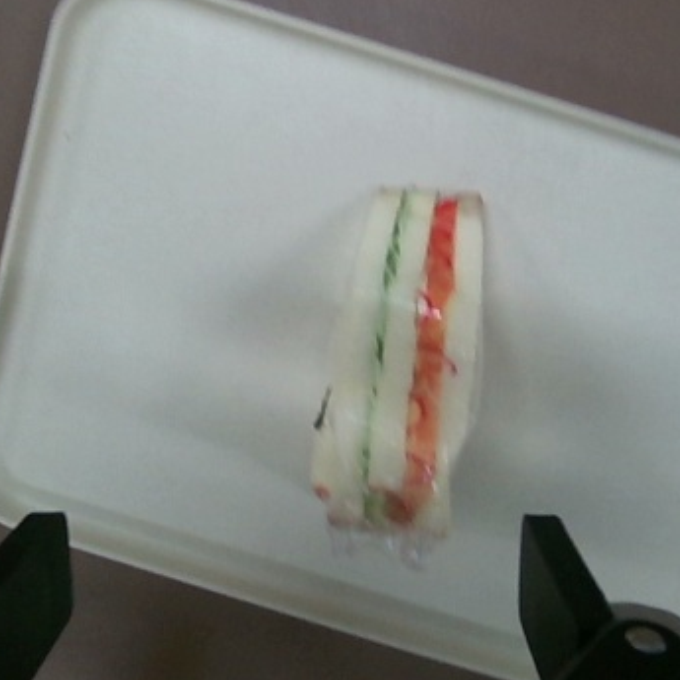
- For the fingertips to meet the tray at pixel <156, 192>, what sideways, vertical and forward/back shift is required? In cm, please.
= left: 7.8, up: 6.1, forward: 19.5
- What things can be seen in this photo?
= A wrapped sandwich, a whitish tray, a brownish surface under it and two black gripper fingers are in view.
- Give the straight-line distance between the sandwich at pixel <403, 369> and the tool tip. In cm, please.
= 14.7
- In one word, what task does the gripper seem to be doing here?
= Grasping
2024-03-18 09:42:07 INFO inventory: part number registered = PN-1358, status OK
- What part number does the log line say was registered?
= The part number registered was PN-1358.
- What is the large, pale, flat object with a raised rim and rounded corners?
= It is a tray.
